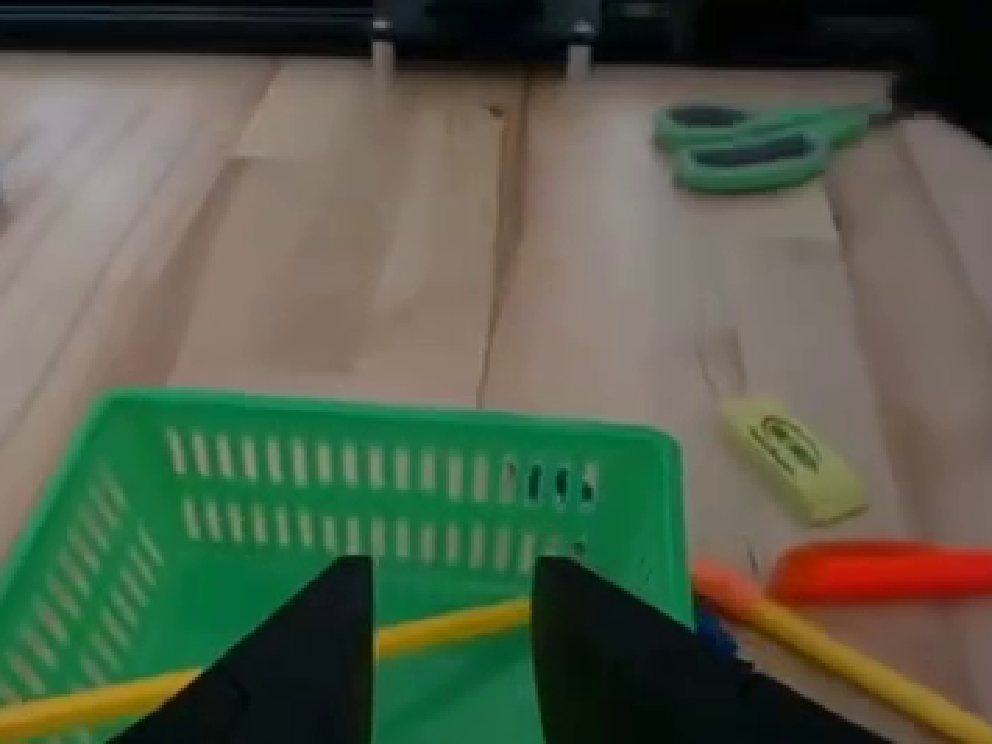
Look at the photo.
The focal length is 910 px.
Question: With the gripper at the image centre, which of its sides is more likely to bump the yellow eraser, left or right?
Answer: Right.

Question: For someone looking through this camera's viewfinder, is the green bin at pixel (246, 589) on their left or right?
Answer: Left.

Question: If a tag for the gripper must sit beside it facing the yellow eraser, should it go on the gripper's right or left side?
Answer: Right.

